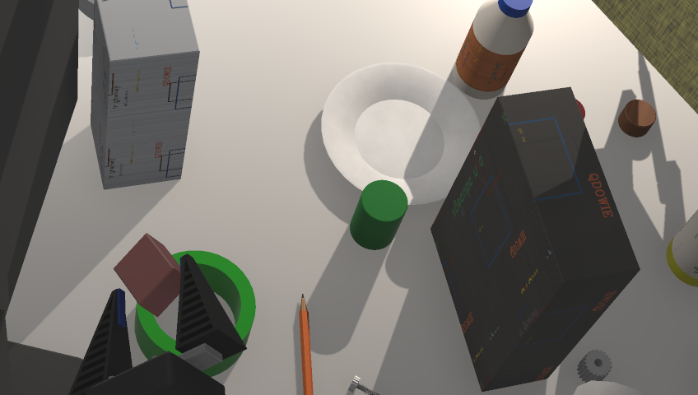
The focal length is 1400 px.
For this image, determine the depth of the cylinder at column 378, row 215. 1.25 metres
Q: distance between the block at column 151, row 275 and the box at column 531, row 239? 0.33 metres
Camera-to-box at column 531, row 239 range? 1.09 metres
